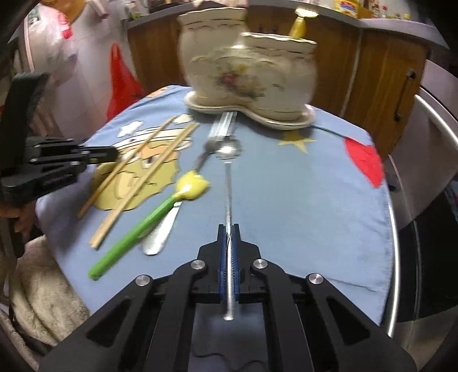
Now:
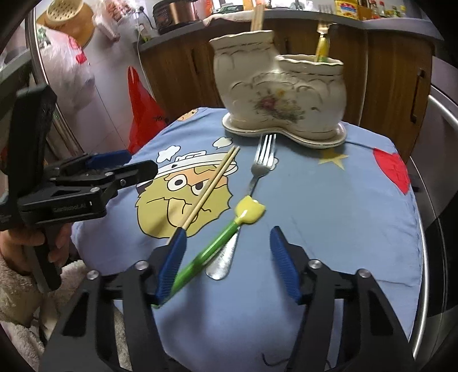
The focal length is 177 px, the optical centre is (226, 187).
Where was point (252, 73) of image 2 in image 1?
[215, 48]
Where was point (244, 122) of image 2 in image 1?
[205, 99]
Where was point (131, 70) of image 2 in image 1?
[115, 47]
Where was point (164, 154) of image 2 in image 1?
[126, 129]
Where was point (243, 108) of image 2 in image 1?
[205, 85]
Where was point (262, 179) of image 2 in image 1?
[213, 156]
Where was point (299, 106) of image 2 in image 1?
[260, 82]
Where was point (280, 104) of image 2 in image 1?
[240, 80]
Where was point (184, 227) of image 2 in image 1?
[126, 199]
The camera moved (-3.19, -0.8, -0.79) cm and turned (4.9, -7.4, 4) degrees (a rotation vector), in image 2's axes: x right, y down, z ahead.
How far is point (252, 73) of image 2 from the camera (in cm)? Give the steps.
Match in image 1: (215, 48)
Lens distortion: too large to triangulate
Depth by eye ≈ 16.7 cm
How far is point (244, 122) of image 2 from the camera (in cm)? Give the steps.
Match in image 1: (205, 99)
Lens distortion: too large to triangulate
Depth by eye ≈ 22.8 cm
